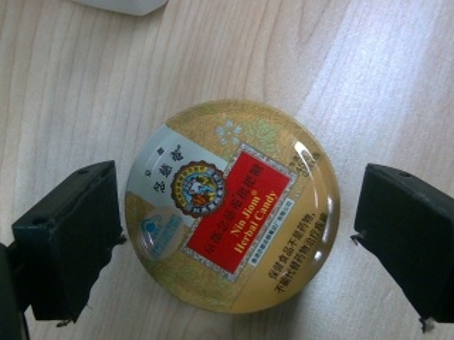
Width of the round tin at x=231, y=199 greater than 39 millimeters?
yep
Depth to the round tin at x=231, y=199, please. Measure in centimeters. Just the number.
8.4
